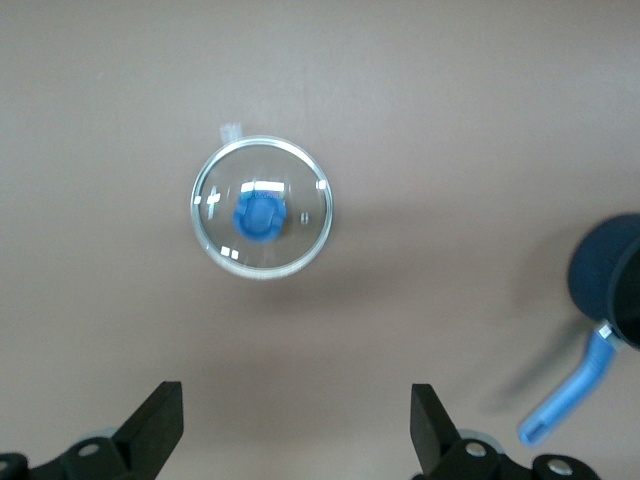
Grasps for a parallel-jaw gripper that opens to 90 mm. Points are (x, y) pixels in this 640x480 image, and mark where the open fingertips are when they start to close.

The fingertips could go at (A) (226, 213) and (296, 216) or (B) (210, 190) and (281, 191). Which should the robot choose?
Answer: A

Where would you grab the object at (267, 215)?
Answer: [[231, 196], [289, 230]]

